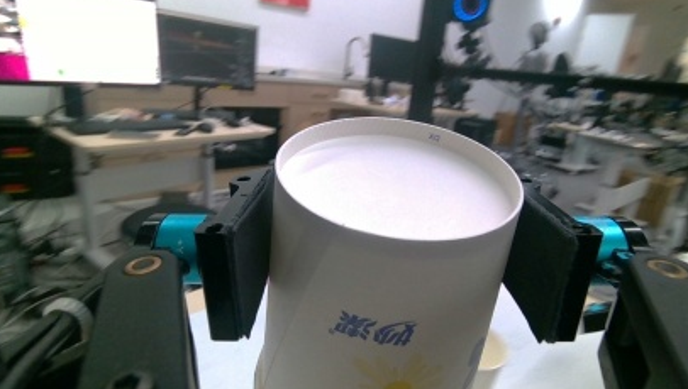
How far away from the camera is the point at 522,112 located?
4.394 metres

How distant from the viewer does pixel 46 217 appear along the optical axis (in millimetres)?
2037

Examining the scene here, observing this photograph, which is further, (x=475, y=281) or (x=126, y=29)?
(x=126, y=29)

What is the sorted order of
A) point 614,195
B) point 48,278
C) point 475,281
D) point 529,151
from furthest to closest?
point 529,151 → point 614,195 → point 48,278 → point 475,281

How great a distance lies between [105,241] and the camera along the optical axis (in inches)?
73.88

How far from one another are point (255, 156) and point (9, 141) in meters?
1.456

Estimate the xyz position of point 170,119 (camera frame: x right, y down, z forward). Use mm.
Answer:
(-772, -335, 1634)

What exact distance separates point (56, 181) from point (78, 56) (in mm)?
1272

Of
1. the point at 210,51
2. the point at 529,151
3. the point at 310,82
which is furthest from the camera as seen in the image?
the point at 529,151

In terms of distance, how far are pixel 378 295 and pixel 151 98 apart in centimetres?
237.4

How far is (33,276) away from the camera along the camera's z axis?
140.2 centimetres

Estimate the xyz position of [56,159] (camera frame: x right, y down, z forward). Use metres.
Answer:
(-1.752, -0.212, 2.240)

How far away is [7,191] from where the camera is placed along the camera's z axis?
2168 millimetres

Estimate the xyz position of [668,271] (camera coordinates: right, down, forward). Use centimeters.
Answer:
(5.8, 1.4, 6.5)

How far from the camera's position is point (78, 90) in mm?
1453

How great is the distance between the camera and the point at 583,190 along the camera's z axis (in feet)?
12.040

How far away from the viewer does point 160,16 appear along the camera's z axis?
5.179 ft

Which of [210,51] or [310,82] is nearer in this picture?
[210,51]

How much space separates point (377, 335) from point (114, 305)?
4.8cm

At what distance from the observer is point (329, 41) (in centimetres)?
323.9

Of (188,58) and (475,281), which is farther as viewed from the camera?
(188,58)

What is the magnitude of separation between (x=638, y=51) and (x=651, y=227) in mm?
2336

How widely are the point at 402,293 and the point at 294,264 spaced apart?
0.080 ft
